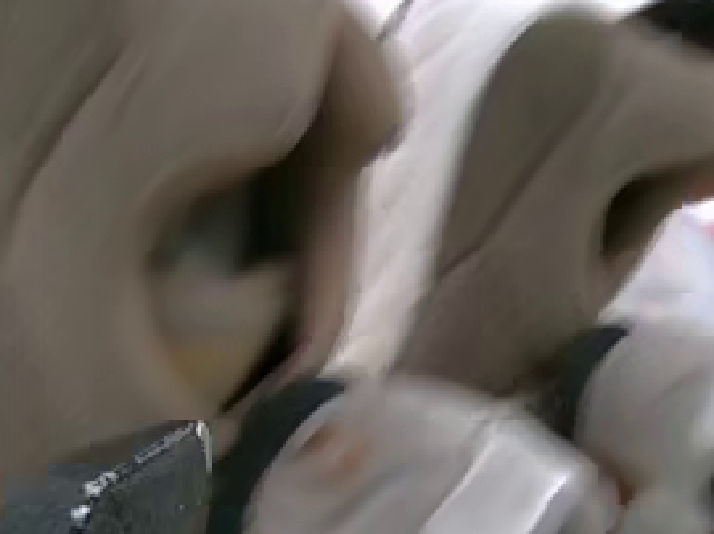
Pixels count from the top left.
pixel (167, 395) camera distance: 20.9 centimetres
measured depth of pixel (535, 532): 18.9 centimetres
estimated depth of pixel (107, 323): 19.7 centimetres
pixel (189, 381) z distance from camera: 22.1 centimetres
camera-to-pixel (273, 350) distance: 23.2 centimetres
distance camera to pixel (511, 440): 20.3 centimetres
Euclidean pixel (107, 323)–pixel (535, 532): 8.9 centimetres
